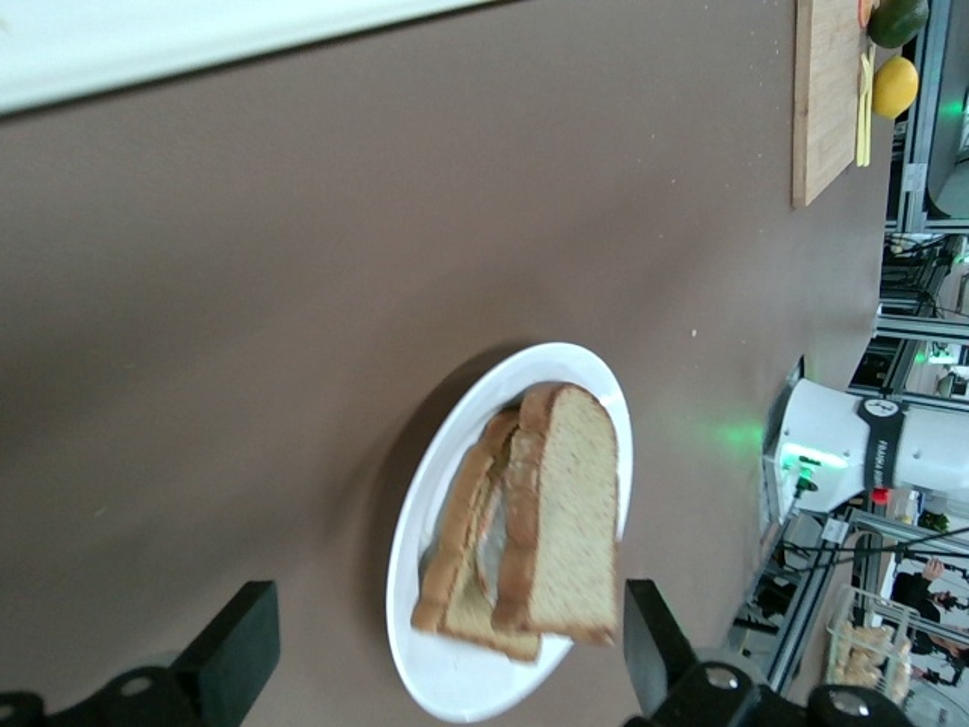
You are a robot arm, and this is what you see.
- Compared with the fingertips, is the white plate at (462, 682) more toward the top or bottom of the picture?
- Bottom
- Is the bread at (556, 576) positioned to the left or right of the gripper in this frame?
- Right
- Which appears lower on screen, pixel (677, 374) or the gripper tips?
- The gripper tips
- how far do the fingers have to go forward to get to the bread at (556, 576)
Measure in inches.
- 5.4 in
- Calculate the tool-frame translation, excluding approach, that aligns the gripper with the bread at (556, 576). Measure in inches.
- Right by 1.8 in and down by 2.3 in
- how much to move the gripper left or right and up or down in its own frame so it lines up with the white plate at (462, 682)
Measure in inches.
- Left by 0.2 in and down by 5.1 in
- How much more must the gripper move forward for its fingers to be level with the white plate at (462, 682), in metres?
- 0.158 m
